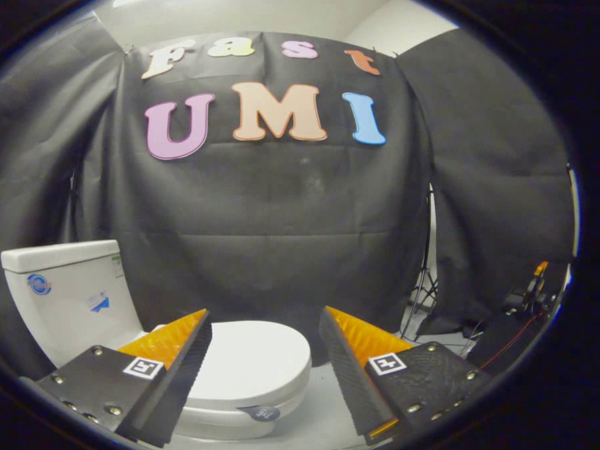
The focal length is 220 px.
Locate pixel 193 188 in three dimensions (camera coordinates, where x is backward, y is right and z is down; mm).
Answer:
(-713, -381, -156)

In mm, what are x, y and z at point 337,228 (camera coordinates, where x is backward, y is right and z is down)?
(-769, 136, 16)

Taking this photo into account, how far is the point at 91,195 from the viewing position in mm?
542

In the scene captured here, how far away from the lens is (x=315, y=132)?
0.775 meters

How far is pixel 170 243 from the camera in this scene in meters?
0.693

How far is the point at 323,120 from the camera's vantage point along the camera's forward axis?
788 millimetres

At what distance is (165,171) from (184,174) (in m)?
0.088

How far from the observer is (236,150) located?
733 mm

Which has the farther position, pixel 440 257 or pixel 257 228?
pixel 440 257

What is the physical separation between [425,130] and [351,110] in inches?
17.27

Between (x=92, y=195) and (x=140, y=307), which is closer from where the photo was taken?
(x=92, y=195)

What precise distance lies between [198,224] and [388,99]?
1.102 metres

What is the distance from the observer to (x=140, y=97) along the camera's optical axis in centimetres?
65.1

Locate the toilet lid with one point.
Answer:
(251, 360)

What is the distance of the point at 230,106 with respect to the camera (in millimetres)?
719

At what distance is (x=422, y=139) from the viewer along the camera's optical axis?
0.896 metres

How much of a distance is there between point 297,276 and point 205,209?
1.382ft

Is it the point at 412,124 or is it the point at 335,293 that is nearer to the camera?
the point at 335,293
